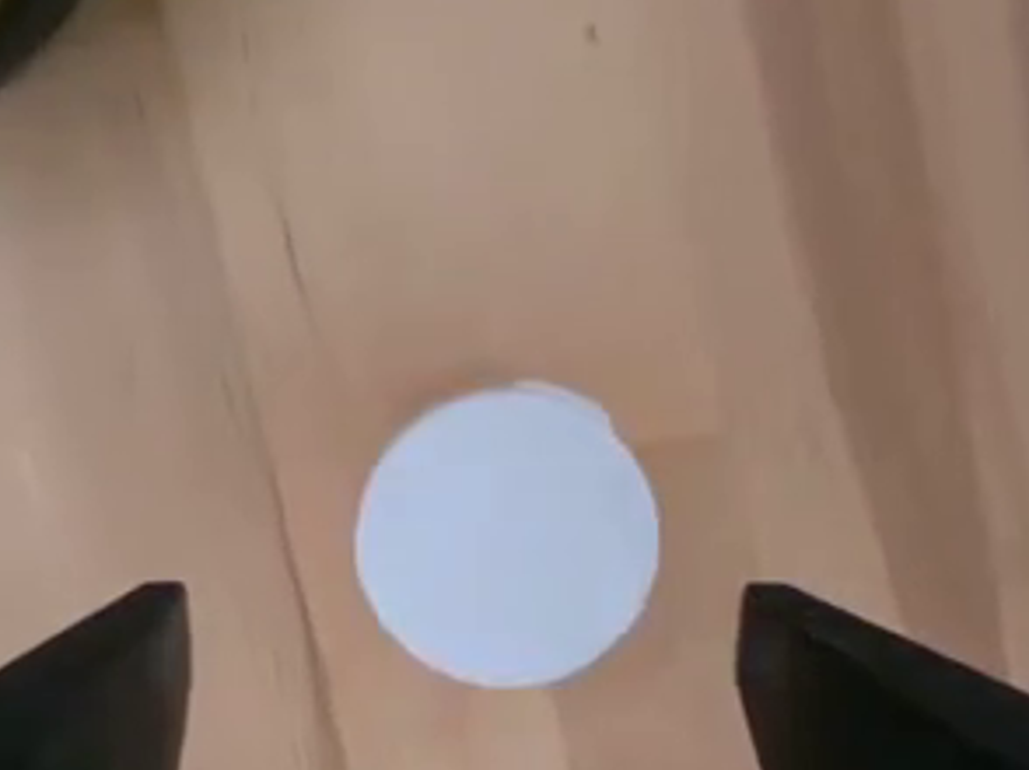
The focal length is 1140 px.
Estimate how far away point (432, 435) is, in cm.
16.6
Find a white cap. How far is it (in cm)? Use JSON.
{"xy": [509, 537], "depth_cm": 16.8}
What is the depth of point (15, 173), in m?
0.231
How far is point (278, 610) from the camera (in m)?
0.241
